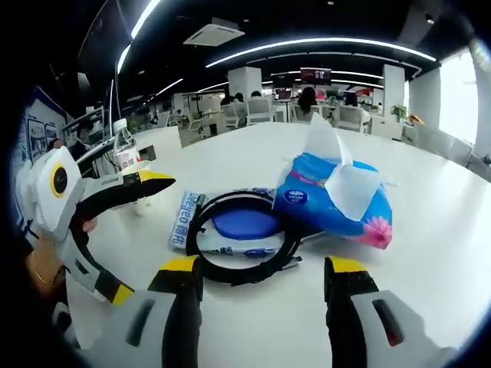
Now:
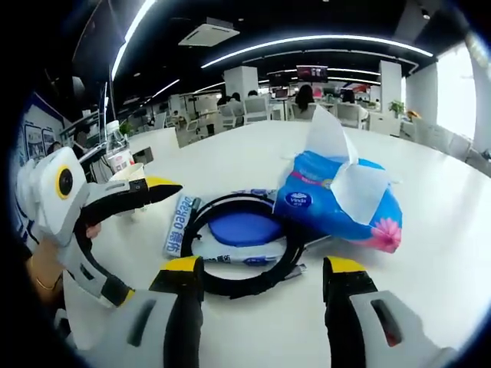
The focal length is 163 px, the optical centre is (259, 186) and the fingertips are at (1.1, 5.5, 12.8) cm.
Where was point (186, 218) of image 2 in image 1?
[191, 213]
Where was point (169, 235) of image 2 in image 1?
[175, 229]
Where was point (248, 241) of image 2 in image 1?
[248, 234]
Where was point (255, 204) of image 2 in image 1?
[256, 201]
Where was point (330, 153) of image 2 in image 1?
[325, 155]
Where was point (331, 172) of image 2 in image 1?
[326, 173]
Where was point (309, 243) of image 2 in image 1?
[305, 238]
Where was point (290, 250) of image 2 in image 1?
[287, 243]
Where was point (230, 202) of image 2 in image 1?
[233, 198]
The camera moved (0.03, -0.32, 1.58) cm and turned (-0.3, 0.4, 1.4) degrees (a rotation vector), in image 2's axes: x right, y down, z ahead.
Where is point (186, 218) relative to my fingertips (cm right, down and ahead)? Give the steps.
In image 1: (191, 213)
Lens distortion: small
Without the rotation = (191, 213) rotated by (0.3, -0.4, -1.4) degrees = (190, 214)
Parallax in x = 190 - 186 = 4 px, too small to triangulate
Estimated depth ≈ 19.3 cm
Right of the camera ≈ -9.4 cm
Down from the camera ≈ 4.2 cm
From the fingertips = (right, down, depth) - fingertips = (-9.4, 4.2, 19.3) - (1.1, 5.5, 12.8) = (-10.5, -1.3, 6.5) cm
Between the fingers? no
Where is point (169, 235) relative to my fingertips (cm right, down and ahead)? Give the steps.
In image 1: (175, 229)
Lens distortion: too large to triangulate
Estimated depth ≈ 17.0 cm
Right of the camera ≈ -10.9 cm
Down from the camera ≈ 6.0 cm
From the fingertips = (right, down, depth) - fingertips = (-10.9, 6.0, 17.0) - (1.1, 5.5, 12.8) = (-12.0, 0.5, 4.2) cm
Between the fingers? no
